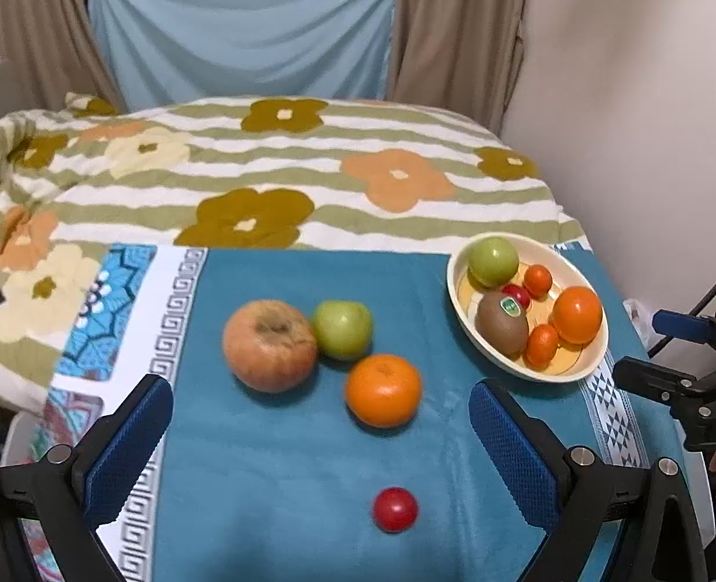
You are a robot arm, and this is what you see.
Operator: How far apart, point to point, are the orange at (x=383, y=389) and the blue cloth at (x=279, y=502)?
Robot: 11.4 cm
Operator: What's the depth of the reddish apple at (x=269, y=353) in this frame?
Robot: 23.9 cm
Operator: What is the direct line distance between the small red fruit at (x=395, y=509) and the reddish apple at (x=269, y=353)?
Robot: 13.9 cm
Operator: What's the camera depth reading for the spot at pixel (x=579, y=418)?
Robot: 29.0 cm
